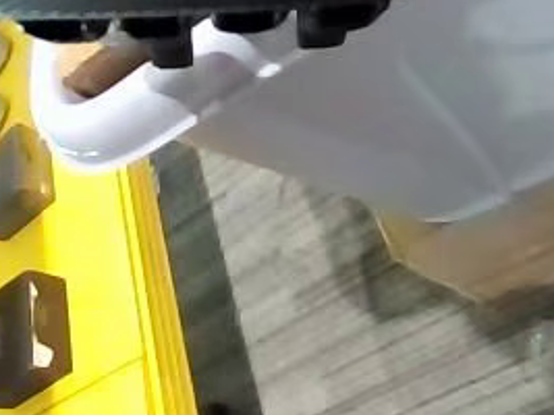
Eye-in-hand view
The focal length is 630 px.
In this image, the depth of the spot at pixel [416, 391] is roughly 28 inches.
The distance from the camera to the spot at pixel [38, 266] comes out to 29 inches.
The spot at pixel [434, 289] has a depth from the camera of 29 inches.
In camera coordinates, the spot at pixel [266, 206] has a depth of 35 inches.
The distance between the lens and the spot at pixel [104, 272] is 27 inches.
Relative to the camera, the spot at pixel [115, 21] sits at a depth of 3 inches.
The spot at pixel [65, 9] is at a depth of 3 inches.
